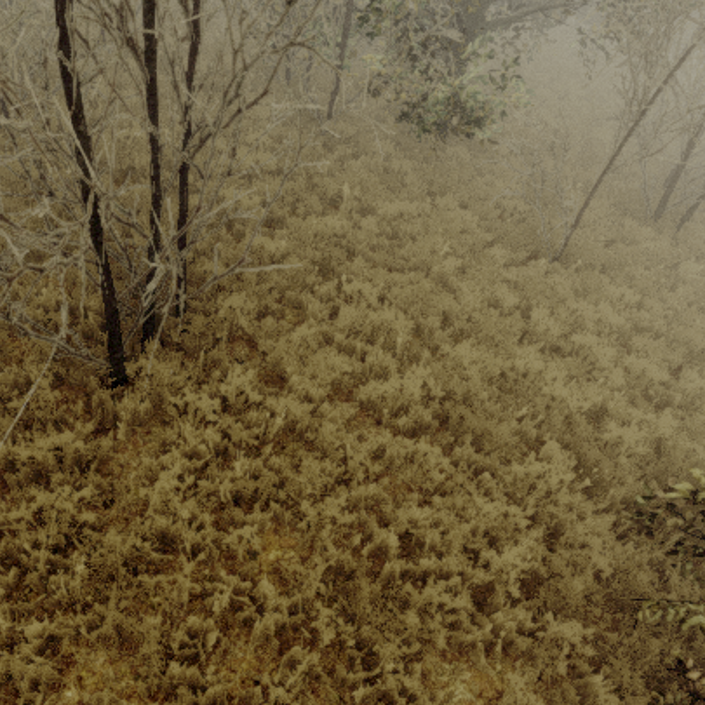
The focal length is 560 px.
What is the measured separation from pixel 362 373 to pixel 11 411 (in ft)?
12.9

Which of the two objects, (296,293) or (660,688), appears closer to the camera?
(660,688)

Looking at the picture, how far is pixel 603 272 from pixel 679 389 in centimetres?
342

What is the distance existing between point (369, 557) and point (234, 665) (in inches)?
61.7

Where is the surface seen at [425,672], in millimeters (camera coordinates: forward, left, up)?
(4807, -629, -2747)

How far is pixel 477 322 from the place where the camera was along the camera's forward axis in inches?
334

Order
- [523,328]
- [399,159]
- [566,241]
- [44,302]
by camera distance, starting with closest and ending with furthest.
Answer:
[44,302] < [523,328] < [566,241] < [399,159]

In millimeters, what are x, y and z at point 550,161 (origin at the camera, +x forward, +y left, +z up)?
(13613, -4843, 4682)

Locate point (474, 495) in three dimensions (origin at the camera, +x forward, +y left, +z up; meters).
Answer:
(5.65, -1.23, -1.44)

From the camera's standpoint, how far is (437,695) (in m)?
4.50

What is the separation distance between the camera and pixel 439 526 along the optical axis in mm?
5676

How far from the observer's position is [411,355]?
7.38m

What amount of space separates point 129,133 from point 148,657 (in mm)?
8308

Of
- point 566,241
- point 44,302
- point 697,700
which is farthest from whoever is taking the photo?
point 566,241

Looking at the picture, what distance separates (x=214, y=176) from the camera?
9.53 metres

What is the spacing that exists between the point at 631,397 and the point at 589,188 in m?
7.34

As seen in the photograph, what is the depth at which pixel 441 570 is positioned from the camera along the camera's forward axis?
5.30 meters

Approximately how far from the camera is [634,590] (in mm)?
5705

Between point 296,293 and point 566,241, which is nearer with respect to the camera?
point 296,293

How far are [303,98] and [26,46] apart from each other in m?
5.02

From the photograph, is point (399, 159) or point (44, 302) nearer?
point (44, 302)

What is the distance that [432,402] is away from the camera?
685 cm

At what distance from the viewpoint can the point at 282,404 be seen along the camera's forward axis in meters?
5.93
